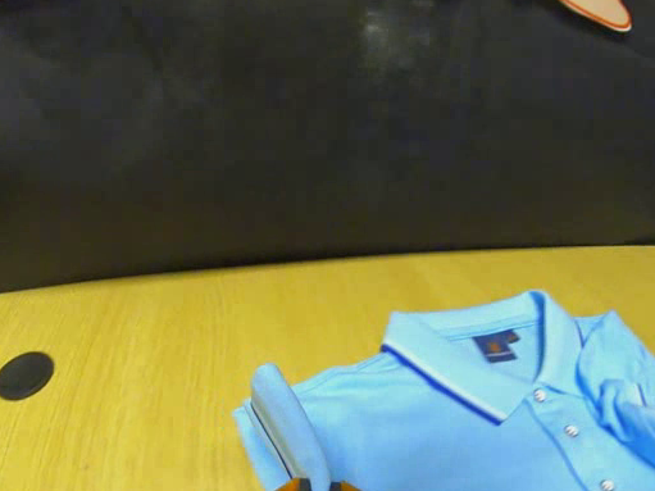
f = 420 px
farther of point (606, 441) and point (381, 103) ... point (381, 103)
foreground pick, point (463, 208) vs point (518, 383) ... point (518, 383)
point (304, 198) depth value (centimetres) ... 34.4
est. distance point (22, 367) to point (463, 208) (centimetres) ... 41.1
